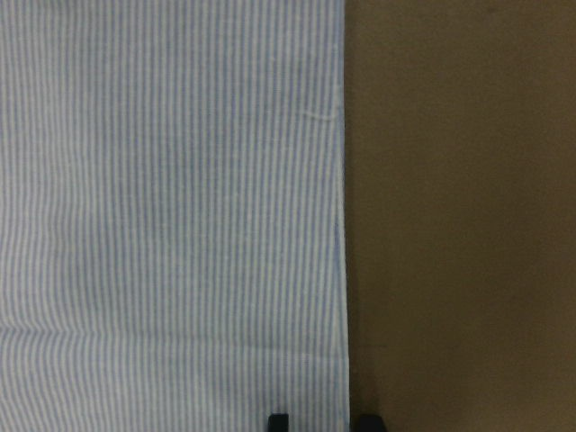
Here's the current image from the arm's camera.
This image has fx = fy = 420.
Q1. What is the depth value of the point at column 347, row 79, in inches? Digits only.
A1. 5.3

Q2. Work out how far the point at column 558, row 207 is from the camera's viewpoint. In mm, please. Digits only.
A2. 138

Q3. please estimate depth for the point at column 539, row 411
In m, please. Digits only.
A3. 0.147

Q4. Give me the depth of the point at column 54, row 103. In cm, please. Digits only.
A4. 13.8

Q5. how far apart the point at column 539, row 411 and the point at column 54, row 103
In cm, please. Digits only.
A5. 19.9

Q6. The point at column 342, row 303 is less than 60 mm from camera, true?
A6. no

